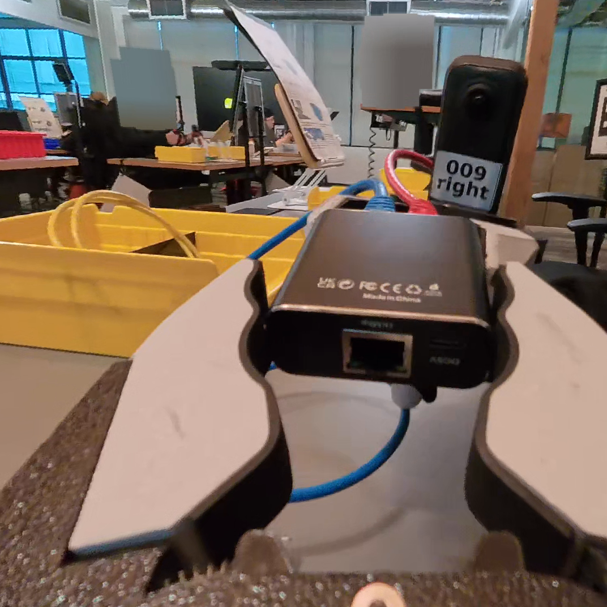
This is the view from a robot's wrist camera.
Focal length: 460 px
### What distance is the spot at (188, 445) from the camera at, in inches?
3.0in

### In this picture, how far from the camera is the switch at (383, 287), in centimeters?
11.1cm

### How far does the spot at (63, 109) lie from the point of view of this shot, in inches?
192.2in

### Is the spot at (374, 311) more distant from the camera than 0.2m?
no

